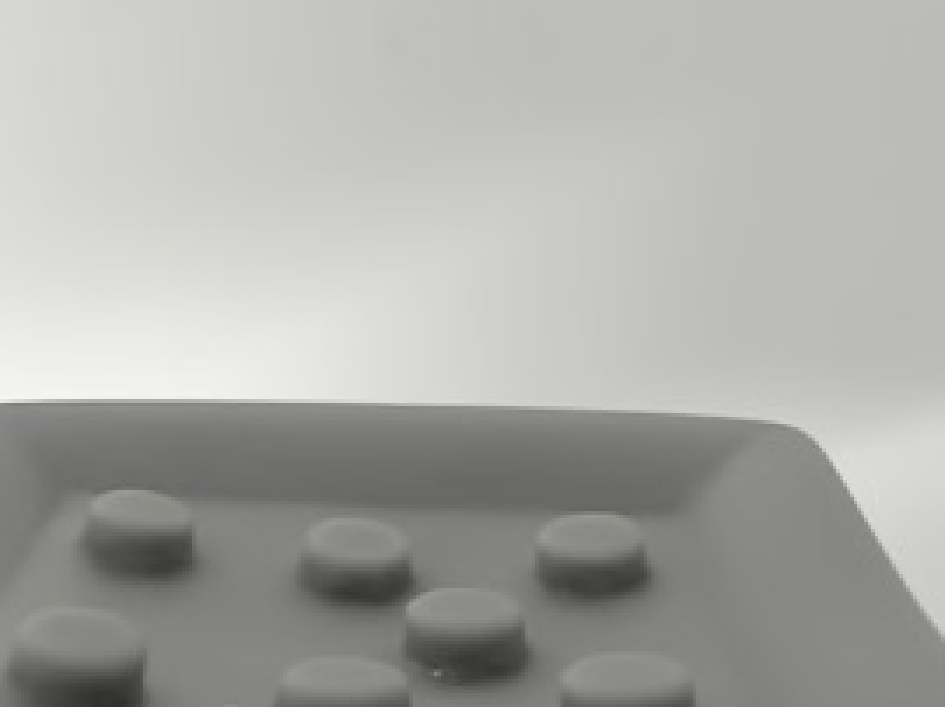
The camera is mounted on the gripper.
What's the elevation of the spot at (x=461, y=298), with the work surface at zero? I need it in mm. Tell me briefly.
It's 0mm up.
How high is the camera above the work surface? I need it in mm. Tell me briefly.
The camera is at 208mm.
